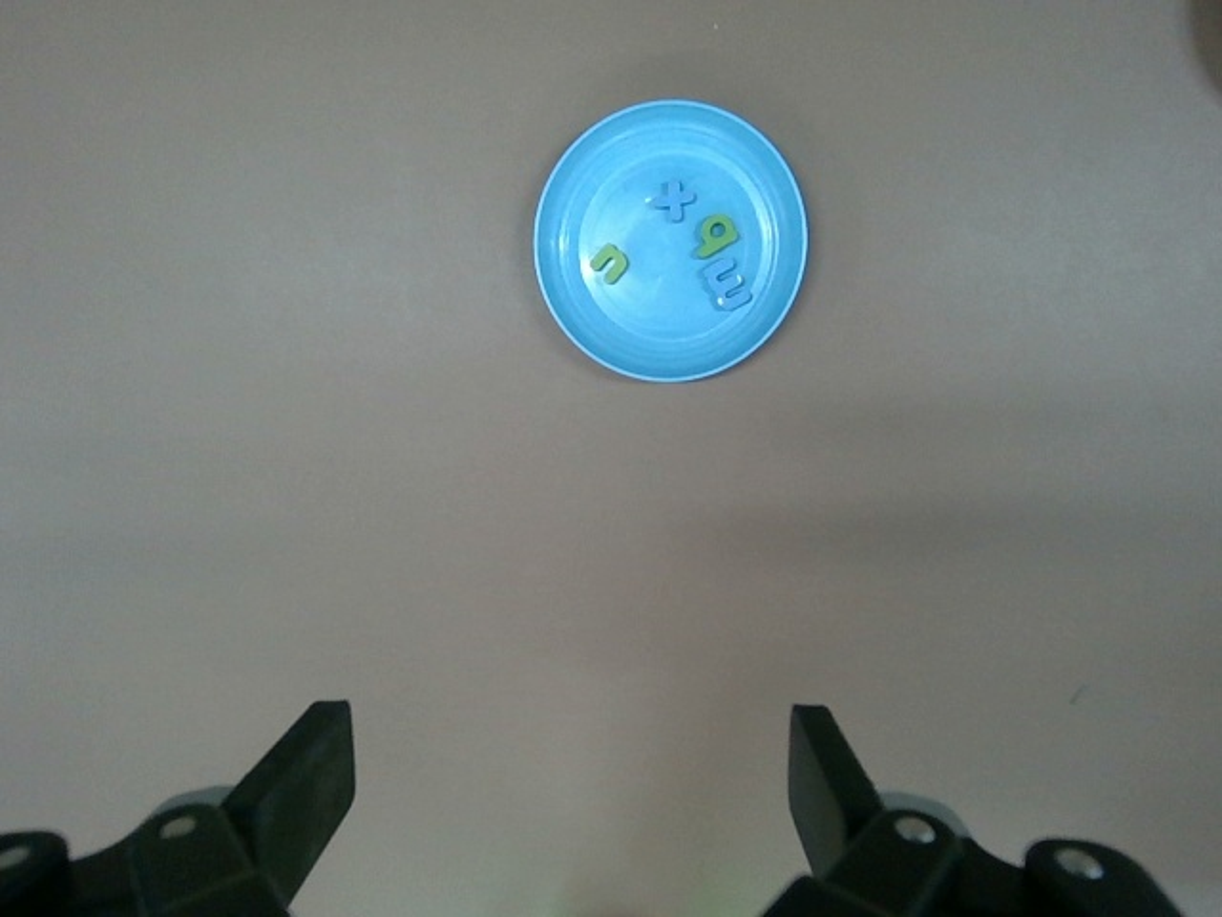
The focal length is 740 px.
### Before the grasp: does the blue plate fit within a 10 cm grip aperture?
Nope

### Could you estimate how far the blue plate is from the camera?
55.3 cm

